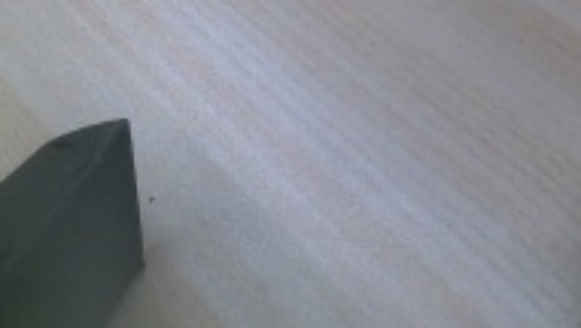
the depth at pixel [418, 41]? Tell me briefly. Approximately 12.0 cm.
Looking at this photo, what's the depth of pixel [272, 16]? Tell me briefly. Depth: 12.4 cm.
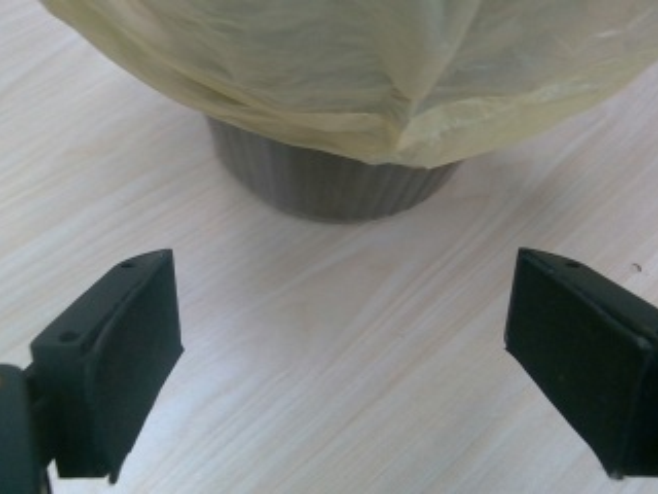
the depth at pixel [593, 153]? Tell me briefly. Approximately 30.4 cm.
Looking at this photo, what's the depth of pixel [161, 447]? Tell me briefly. Depth: 21.4 cm.
